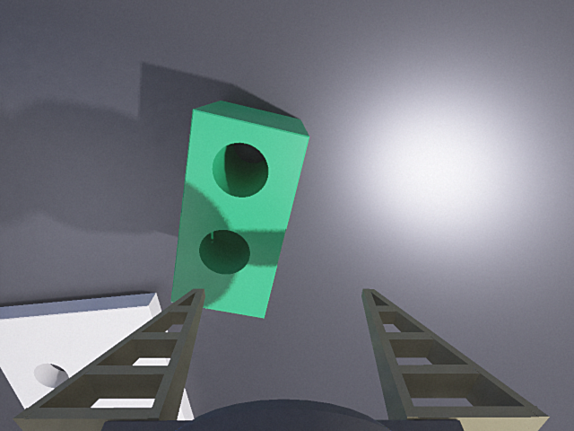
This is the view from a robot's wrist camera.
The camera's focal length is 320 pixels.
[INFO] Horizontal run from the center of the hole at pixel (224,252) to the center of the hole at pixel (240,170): 3.8 cm
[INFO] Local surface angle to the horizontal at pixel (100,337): 0°
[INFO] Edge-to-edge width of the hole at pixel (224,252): 2.3 cm
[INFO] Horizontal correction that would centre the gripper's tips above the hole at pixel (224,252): 2.7 cm
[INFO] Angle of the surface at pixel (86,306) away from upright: 0°
